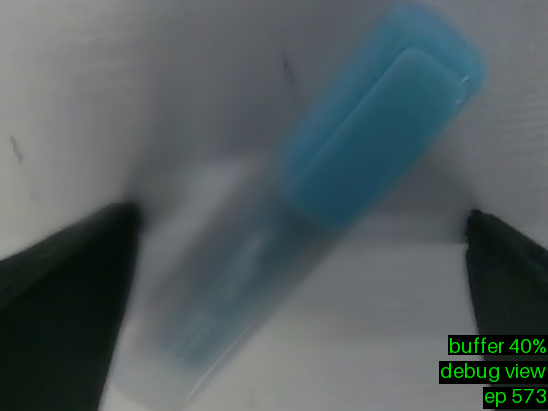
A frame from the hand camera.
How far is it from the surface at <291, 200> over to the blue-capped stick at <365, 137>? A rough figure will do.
2 cm
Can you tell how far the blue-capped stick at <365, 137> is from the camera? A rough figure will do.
12 cm
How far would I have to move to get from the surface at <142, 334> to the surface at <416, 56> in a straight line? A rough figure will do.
9 cm
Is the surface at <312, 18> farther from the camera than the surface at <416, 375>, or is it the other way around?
The surface at <416, 375>
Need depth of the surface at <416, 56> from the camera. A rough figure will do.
11 cm
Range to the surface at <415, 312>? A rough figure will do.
16 cm
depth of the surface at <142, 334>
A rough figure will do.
16 cm
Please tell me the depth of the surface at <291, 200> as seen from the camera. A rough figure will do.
13 cm
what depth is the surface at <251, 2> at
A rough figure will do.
12 cm
